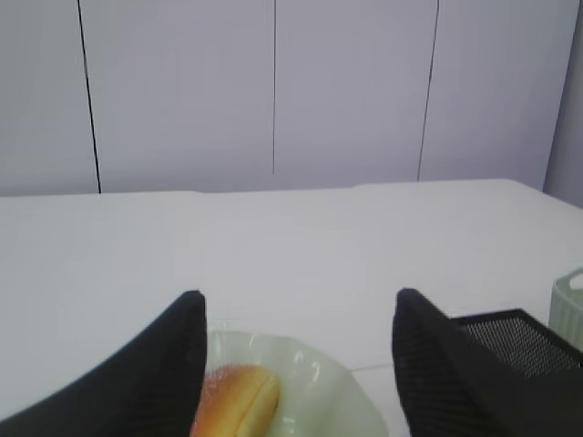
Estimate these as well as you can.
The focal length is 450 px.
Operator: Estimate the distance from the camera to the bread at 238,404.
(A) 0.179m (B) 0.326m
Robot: (B) 0.326m
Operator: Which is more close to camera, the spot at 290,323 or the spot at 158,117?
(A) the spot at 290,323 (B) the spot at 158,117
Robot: (A) the spot at 290,323
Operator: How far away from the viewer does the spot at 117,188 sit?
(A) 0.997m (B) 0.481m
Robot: (A) 0.997m
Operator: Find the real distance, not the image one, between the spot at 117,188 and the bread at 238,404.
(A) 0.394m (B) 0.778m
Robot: (B) 0.778m
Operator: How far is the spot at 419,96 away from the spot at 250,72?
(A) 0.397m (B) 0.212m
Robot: (A) 0.397m
